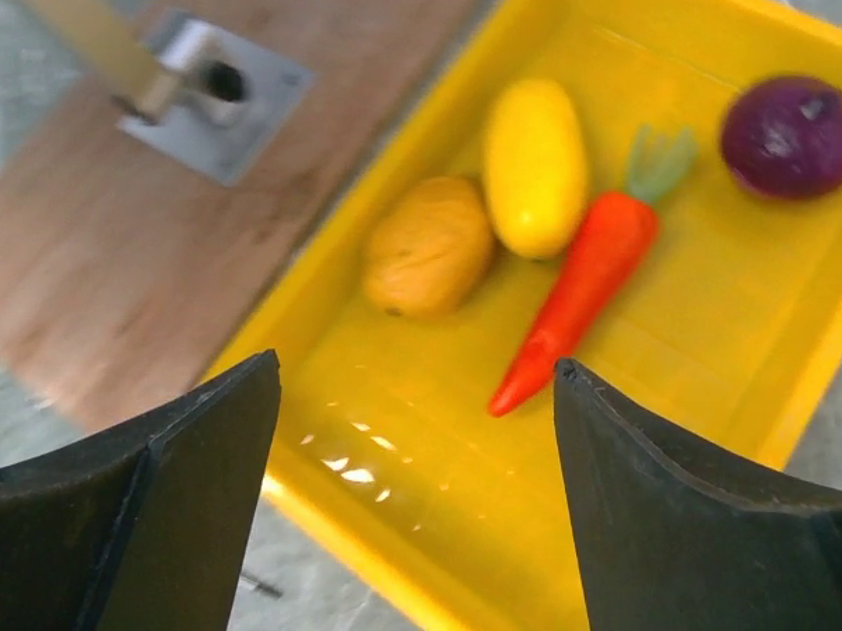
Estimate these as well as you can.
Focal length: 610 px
Tell me the sideways distance I'd have to cover to line up with the carrot at (620, 224).
Looks like 4.1 in to the right.
Please estimate the fingertips' distance from the yellow tray at (414, 480).
Around 8.0 in to the yellow tray at (414, 480).
What's the forward offset of the carrot at (620, 224) from the fingertips along the tool axis?
Approx. 6.2 in.
